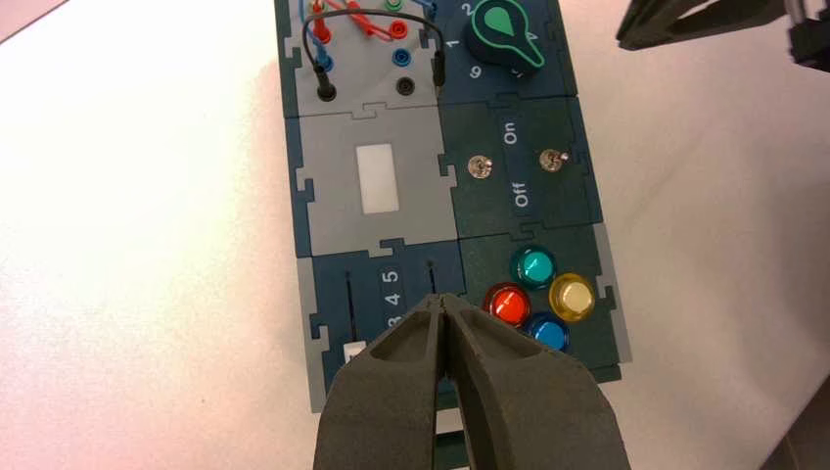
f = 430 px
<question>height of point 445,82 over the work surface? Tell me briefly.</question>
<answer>It's 8.6 centimeters up.</answer>
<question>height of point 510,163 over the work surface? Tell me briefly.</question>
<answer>It's 8.6 centimeters up.</answer>
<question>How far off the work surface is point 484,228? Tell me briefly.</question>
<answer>Its height is 8.6 centimeters.</answer>
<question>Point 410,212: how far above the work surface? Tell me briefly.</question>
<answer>Its height is 8.6 centimeters.</answer>
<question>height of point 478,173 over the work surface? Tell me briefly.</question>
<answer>It's 8.7 centimeters up.</answer>
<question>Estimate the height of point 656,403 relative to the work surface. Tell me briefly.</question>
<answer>It's 0.0 centimeters up.</answer>
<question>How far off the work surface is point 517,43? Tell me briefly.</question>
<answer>It's 10.6 centimeters up.</answer>
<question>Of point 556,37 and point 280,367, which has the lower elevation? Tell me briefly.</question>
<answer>Point 280,367 is lower.</answer>
